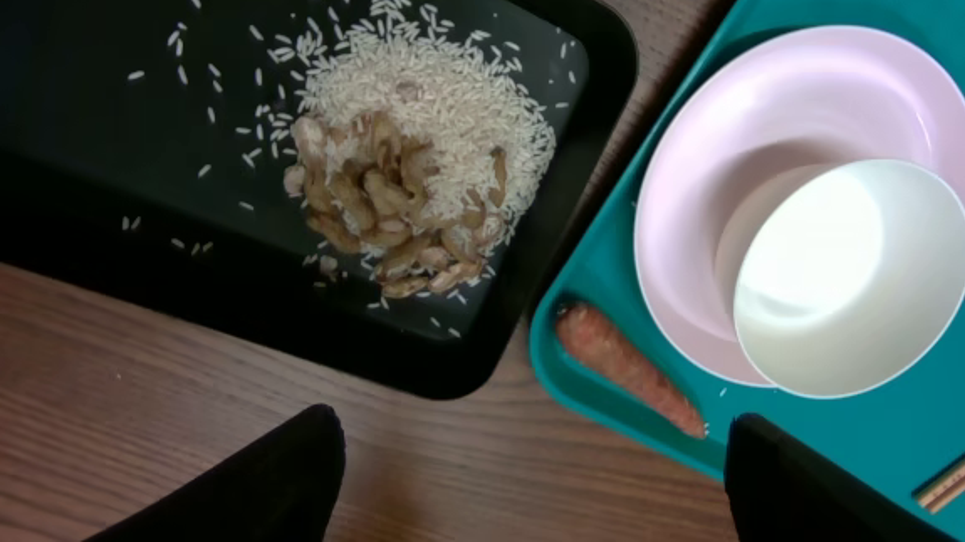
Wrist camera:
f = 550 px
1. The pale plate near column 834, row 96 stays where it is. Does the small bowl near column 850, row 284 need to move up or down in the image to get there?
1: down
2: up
2
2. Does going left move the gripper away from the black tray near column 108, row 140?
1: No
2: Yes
1
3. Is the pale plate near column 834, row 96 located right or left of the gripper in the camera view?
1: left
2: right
2
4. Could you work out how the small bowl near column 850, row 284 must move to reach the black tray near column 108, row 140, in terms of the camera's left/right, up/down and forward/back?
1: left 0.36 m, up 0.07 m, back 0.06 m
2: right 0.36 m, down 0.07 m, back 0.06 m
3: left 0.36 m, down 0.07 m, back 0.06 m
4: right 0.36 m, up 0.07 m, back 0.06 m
1
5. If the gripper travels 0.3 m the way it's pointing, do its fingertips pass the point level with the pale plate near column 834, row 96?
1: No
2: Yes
2
